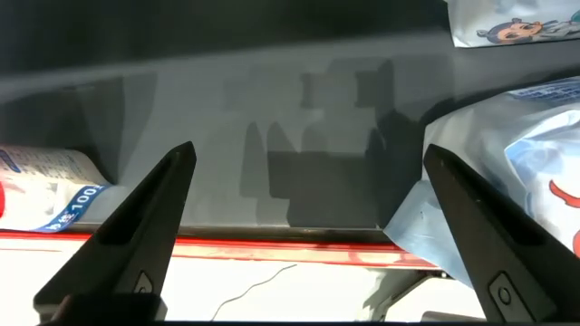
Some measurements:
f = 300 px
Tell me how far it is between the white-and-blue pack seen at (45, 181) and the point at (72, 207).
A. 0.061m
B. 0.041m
B. 0.041m
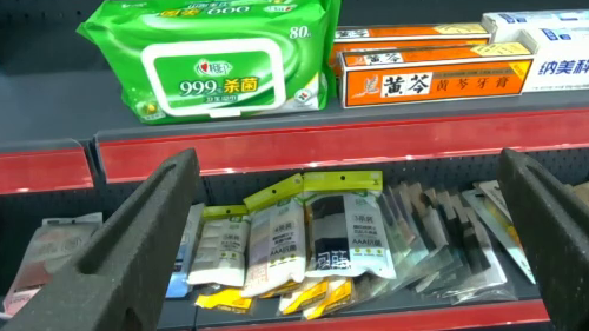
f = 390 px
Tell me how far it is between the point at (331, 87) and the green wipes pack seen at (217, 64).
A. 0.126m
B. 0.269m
A. 0.126m
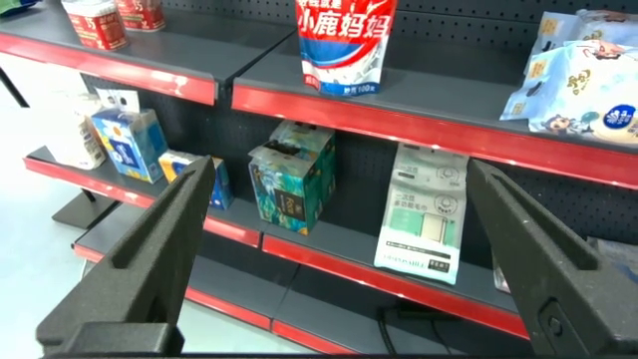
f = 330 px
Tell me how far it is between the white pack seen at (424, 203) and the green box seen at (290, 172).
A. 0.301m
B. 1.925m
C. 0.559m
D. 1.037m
A. 0.301m
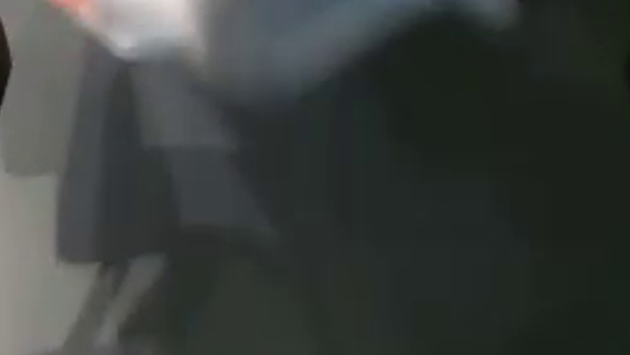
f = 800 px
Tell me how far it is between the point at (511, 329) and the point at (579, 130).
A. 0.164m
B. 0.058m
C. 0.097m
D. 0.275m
B. 0.058m
